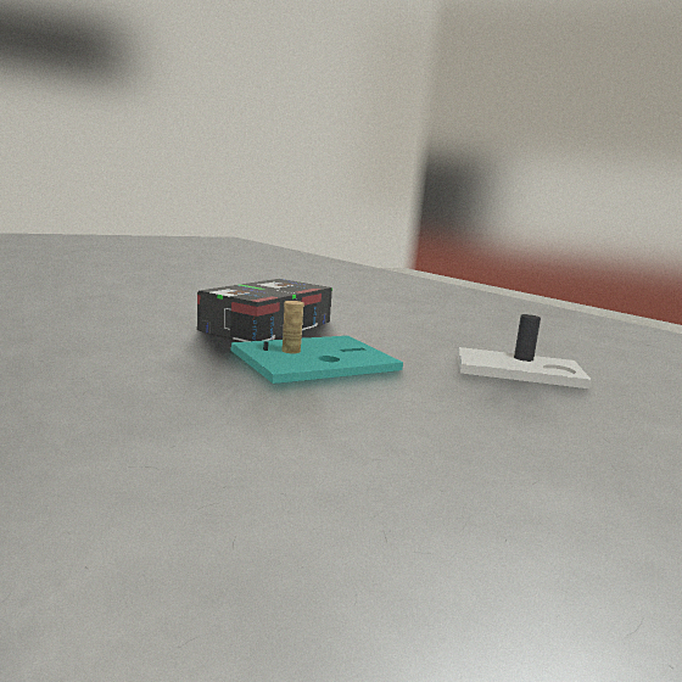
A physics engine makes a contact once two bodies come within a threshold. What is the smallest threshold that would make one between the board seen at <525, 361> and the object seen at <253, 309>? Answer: 187 mm.
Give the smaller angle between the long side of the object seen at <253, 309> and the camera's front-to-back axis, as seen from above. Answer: 28 deg.
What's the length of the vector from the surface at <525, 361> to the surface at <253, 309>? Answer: 295 mm.
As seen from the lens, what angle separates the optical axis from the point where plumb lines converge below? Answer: 76 deg.
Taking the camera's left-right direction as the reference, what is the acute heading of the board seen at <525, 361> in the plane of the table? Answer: 9 deg.
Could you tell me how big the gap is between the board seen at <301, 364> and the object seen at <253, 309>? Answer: 15 mm.
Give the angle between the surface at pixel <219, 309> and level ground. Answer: 90 deg.
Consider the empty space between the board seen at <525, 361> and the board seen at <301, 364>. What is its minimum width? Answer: 60 mm.
